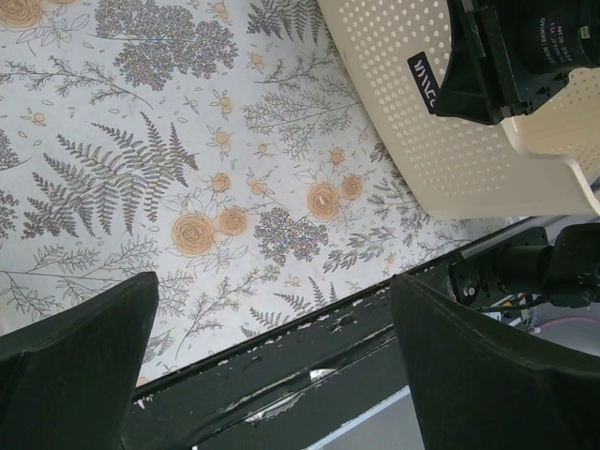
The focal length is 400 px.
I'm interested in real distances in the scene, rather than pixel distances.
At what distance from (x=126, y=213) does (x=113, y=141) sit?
0.064 meters

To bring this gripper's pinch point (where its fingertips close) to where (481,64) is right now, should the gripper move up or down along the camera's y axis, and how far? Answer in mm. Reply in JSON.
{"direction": "up", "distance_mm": 133}

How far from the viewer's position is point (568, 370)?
0.207 ft

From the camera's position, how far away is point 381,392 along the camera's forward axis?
0.458 metres

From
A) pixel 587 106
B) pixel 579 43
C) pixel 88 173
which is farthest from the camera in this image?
pixel 587 106

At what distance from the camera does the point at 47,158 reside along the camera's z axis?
319 mm

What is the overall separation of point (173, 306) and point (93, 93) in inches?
7.87

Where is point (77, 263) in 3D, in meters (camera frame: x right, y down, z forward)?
(-0.186, 0.032, 0.325)

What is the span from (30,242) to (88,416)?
0.905ft

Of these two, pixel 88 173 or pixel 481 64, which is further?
pixel 88 173

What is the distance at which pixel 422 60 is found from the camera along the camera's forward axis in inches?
15.08

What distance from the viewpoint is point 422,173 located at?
461mm

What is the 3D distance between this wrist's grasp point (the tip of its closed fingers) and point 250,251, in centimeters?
25.3

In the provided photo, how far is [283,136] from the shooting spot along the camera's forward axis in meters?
0.424

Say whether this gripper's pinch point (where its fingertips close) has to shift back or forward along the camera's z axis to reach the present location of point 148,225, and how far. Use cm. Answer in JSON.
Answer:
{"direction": "forward", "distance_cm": 20.6}

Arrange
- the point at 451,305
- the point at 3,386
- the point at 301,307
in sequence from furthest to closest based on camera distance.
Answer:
the point at 301,307 > the point at 451,305 > the point at 3,386

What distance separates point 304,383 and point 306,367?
1.6 cm

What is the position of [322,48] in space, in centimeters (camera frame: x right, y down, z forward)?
(2.4, -19.8, 45.5)

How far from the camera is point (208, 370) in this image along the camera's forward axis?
1.218ft

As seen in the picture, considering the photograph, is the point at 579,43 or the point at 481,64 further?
the point at 481,64

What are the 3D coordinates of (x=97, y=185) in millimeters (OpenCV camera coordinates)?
(-174, -34, 336)

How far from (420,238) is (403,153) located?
0.111 metres

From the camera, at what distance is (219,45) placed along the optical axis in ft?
1.302

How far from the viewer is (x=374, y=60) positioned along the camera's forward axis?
0.429 m

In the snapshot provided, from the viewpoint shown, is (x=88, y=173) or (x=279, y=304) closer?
(x=88, y=173)

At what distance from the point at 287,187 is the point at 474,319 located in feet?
1.093

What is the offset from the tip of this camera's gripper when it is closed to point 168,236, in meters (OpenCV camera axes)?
(-0.111, -0.010, 0.213)
